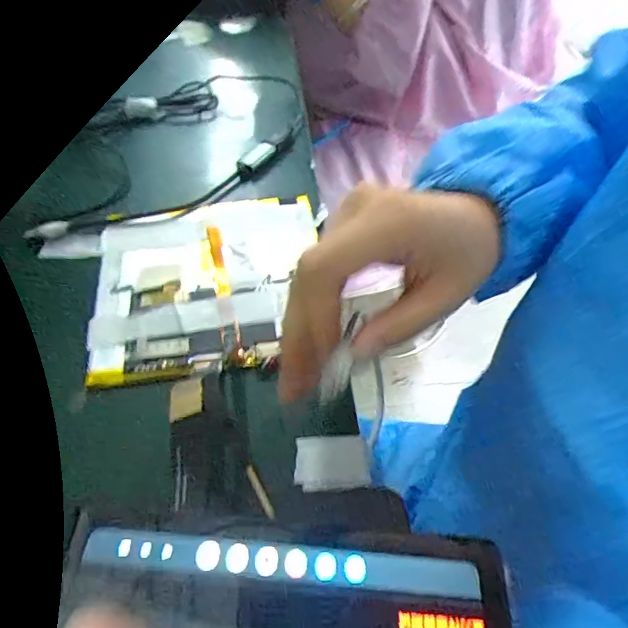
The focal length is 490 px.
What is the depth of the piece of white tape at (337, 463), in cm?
21.6
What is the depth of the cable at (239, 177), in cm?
33.0
